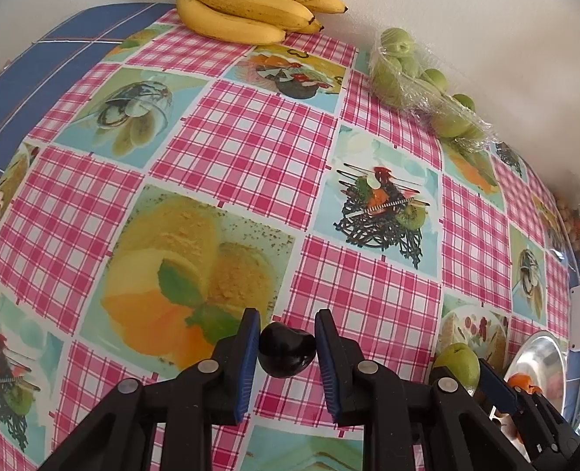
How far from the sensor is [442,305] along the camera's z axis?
0.618 feet

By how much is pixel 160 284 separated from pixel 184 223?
0.141 ft

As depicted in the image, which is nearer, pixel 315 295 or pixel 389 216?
pixel 315 295

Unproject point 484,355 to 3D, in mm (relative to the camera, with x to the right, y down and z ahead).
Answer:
(183, 110, 182)

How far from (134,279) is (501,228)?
1.208ft

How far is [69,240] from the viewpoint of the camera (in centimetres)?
14.0

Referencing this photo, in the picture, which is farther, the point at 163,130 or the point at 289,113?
the point at 289,113

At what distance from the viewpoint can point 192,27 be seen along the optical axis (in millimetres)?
243

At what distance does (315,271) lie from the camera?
0.574 feet

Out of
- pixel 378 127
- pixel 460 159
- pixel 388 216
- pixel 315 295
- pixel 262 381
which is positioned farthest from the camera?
pixel 460 159

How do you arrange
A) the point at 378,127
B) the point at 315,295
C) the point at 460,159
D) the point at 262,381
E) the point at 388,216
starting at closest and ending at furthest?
the point at 262,381 < the point at 315,295 < the point at 388,216 < the point at 378,127 < the point at 460,159

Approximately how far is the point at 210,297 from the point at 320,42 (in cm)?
35.4

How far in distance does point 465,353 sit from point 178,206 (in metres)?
0.23

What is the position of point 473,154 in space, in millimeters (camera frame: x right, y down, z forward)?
(252, -113, 291)

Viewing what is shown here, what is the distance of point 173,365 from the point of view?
132 millimetres

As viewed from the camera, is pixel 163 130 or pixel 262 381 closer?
pixel 262 381

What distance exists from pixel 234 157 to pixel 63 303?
0.535 ft

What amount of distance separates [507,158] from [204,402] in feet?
1.65

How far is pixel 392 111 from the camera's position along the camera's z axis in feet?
0.89

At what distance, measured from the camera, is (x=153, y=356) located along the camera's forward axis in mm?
131

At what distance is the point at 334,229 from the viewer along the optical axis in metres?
0.19

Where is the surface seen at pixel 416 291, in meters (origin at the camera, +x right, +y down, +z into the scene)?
(0.098, 0.042, 0.187)

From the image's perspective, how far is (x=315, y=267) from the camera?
176 mm
